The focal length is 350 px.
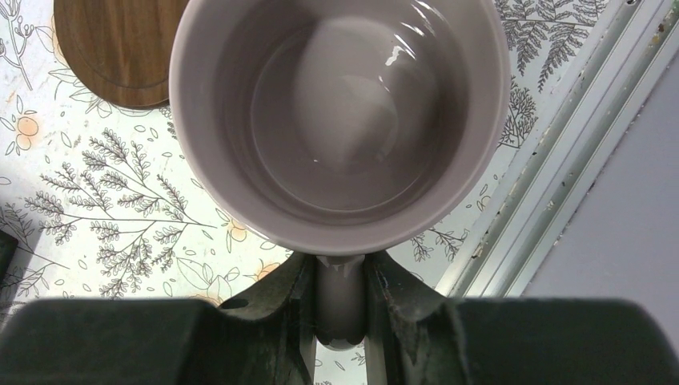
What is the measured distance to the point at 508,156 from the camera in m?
0.19

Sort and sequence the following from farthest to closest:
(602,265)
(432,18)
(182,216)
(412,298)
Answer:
(602,265) → (182,216) → (432,18) → (412,298)

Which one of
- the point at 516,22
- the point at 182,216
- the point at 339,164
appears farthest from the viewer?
the point at 182,216

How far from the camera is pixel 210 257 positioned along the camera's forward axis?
20.7 cm

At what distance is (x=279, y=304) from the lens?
0.07 m

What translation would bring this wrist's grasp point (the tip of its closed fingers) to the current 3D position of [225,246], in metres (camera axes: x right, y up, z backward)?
(-0.069, -0.011, -0.056)

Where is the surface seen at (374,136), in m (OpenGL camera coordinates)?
(0.012, 0.022, -0.128)

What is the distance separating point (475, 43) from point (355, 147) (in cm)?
5.2

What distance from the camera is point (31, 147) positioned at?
0.671ft

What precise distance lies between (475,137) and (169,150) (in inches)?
6.78

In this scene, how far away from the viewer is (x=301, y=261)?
0.10 metres

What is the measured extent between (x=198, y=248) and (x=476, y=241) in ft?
0.54

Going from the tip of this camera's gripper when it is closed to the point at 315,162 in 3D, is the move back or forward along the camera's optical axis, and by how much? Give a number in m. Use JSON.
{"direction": "back", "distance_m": 0.020}

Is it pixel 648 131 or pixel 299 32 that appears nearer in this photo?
pixel 299 32

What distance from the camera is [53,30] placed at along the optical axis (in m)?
0.19

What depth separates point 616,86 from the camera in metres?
0.20

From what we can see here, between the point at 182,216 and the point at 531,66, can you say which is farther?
the point at 182,216

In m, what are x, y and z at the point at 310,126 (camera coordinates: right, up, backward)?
(-0.012, 0.026, -0.128)

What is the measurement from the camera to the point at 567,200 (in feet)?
0.76

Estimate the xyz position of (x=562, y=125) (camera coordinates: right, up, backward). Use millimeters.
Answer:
(126, 41, -196)

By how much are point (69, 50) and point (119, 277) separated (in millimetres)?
133

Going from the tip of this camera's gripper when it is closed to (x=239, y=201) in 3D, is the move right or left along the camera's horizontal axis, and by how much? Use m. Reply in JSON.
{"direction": "left", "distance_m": 0.028}

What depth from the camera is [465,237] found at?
0.20m

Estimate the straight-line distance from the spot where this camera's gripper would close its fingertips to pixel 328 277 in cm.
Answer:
4.2

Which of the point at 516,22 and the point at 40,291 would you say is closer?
the point at 516,22

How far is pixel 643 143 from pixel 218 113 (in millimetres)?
261

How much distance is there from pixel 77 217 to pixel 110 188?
0.096 ft
